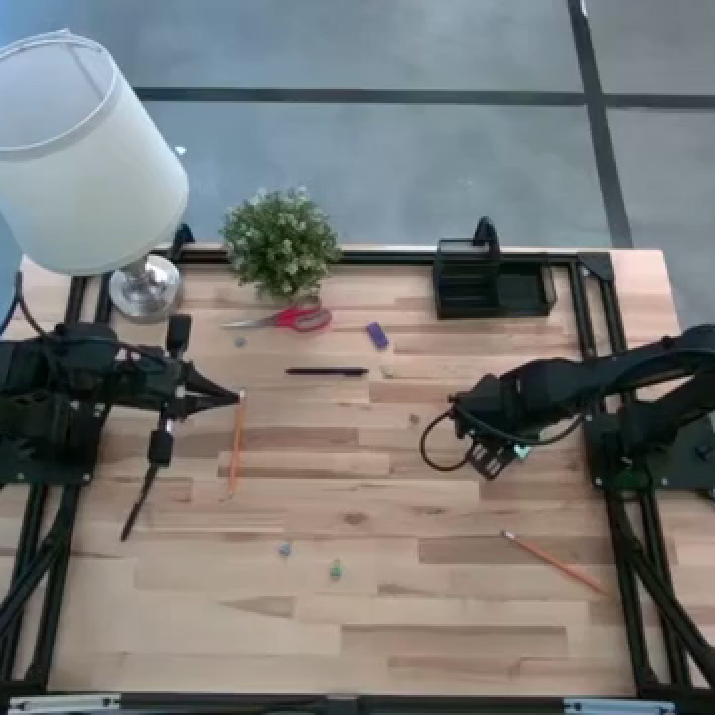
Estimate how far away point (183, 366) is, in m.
0.800
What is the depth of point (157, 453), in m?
0.746
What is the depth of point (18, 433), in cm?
88.4
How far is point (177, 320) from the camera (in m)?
0.792
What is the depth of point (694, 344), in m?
0.683
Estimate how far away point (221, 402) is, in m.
0.802
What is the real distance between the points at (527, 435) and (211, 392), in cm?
43.6
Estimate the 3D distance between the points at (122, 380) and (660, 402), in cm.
71.0
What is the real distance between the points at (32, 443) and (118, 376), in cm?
24.6
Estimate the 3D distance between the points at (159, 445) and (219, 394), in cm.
10.1
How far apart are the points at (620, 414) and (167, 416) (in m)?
0.644
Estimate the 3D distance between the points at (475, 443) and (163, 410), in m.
0.451
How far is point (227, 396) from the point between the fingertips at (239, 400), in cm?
1.8
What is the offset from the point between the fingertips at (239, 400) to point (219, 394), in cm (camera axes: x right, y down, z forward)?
-2.3, -0.9, -1.4
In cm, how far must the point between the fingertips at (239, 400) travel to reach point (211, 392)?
3.8
